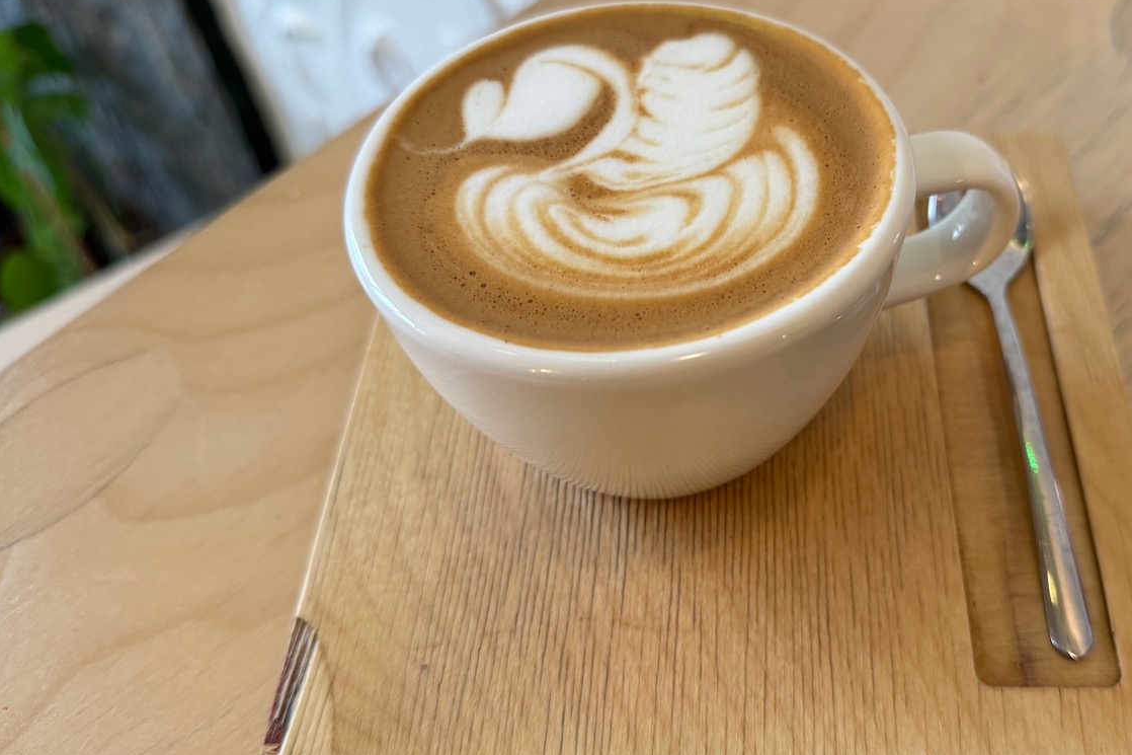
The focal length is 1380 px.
The metal spoon at (1032, 442) and the wooden tray at (758, 593) sit about 65 mm from each other.
